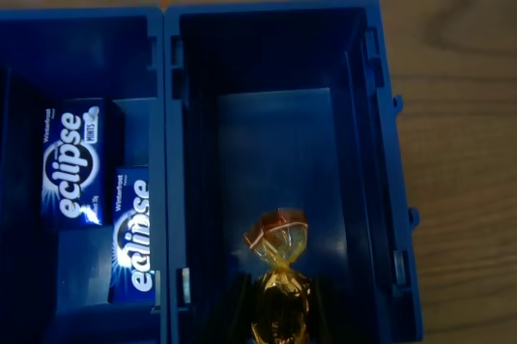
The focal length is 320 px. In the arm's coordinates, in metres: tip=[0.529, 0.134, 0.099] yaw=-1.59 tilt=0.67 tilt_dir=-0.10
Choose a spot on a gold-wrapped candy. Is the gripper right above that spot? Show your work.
Gold-wrapped candy: pixel (277, 252)
Going straight down, the gripper lands at: (288, 274)
Offset right in the image ≈ -0.004 m
Offset up in the image ≈ 0.007 m
Image right, in the arm's axes = (cos(yaw), sin(yaw)) = (cos(-1.59), sin(-1.59)) = (-0.019, -1.000)
Image up, in the arm's axes = (-sin(yaw), cos(yaw)) = (1.000, -0.019)
Move = offset right × image right + offset up × image up = -0.004 × (-0.019, -1.000) + 0.007 × (1.000, -0.019) = (0.007, 0.004) m
New position = tip + move = (0.529, 0.134) + (0.007, 0.004) = (0.536, 0.138) m
Distance to move = √(0.007² + 0.004²) = 0.008 m
Lined up (within 0.02 m)? 0.008 < 0.02, so yes
